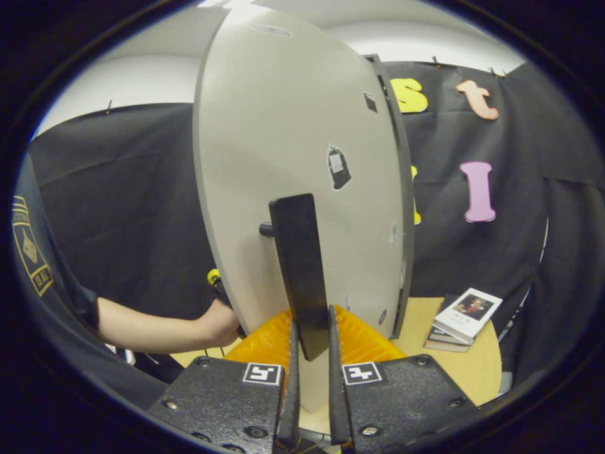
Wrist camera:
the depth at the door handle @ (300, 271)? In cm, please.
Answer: 11.3 centimeters
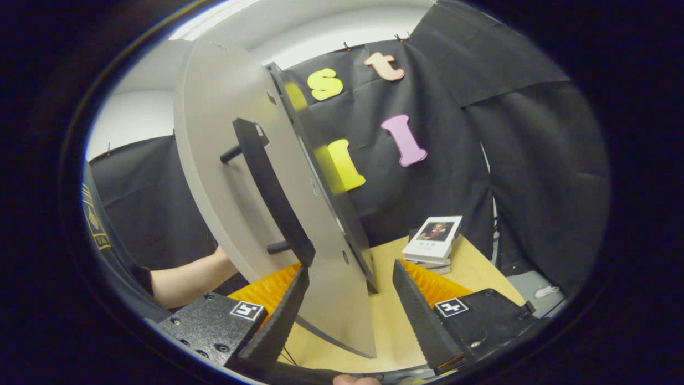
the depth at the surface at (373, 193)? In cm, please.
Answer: 95.6 centimeters
